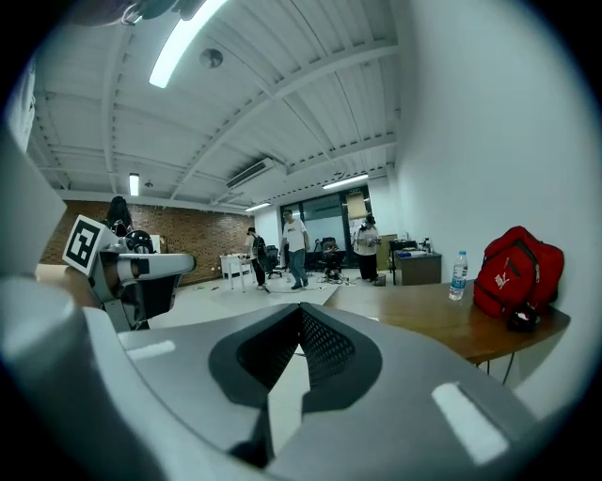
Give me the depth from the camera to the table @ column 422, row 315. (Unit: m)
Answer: 0.41
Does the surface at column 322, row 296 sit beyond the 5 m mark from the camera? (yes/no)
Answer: no
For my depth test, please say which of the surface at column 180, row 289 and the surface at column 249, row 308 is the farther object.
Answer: surface at column 180, row 289
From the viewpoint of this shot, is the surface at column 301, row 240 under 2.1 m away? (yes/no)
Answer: no
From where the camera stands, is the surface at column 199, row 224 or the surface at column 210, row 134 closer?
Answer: surface at column 210, row 134
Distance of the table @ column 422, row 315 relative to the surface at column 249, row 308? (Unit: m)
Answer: 2.43
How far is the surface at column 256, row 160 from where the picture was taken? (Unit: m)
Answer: 2.80
